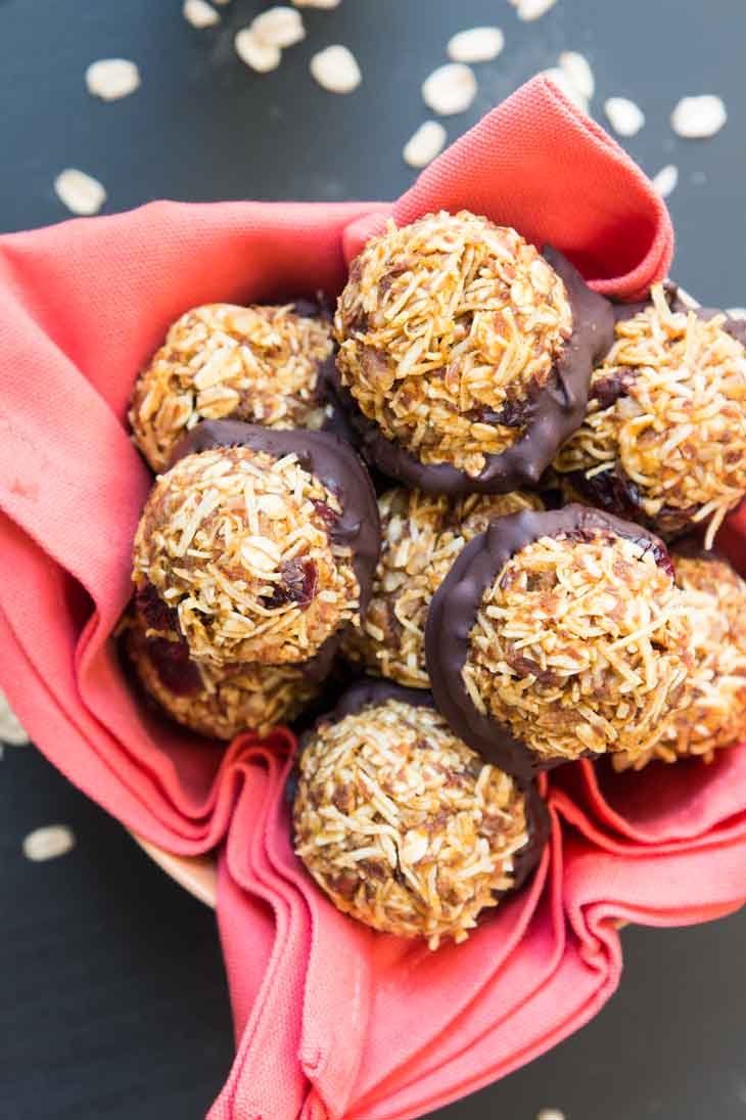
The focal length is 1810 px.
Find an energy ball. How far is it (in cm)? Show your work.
Location: (464, 352)
Endpoints: (447, 213), (482, 491)
Size in pixels = sqrt((482 - 447)^2 + (491 - 213)^2) = 280 px
Physical size: about 4.6 cm
Depth = focal length * physical size / size in pixels = 1810 * 4.6 / 280 = 29.7 cm
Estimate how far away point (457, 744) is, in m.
0.31
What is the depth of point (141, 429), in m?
0.33
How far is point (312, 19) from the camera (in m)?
0.39
